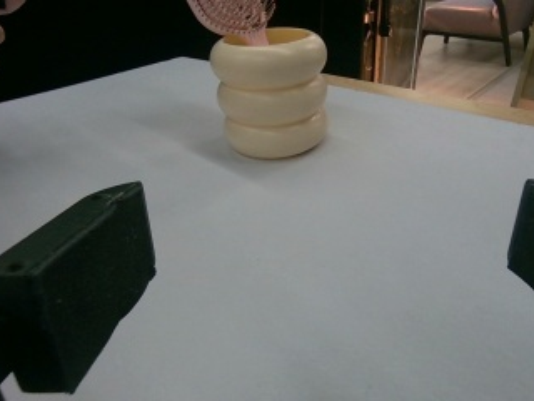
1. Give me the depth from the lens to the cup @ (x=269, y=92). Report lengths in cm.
30.2 cm
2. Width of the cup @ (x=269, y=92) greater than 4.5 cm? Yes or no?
Yes
